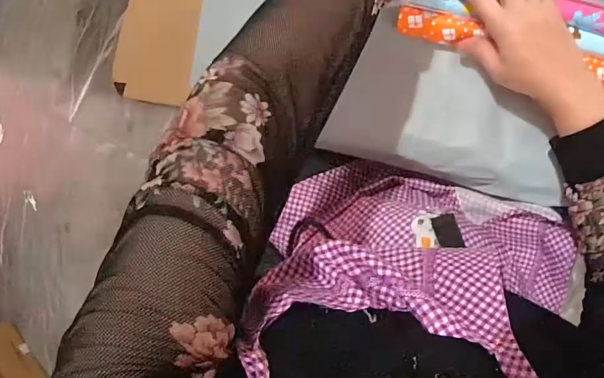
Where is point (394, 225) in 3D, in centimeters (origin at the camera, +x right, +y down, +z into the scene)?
(9.0, 3.6, 39.1)

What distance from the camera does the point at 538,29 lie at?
0.282 metres

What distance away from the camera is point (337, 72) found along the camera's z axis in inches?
11.19

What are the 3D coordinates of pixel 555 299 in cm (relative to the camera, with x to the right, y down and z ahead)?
(26.9, 13.1, 37.7)

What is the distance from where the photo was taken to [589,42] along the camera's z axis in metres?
0.300

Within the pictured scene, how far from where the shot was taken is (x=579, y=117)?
28.4cm

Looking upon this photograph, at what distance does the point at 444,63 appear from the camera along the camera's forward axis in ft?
1.233

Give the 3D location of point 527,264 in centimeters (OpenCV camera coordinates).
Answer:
(24.3, 8.9, 39.6)

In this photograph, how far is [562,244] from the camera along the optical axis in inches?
14.25

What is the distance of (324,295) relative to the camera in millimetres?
263

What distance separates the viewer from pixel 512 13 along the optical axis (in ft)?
0.949

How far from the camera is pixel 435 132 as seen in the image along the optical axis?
1.263ft
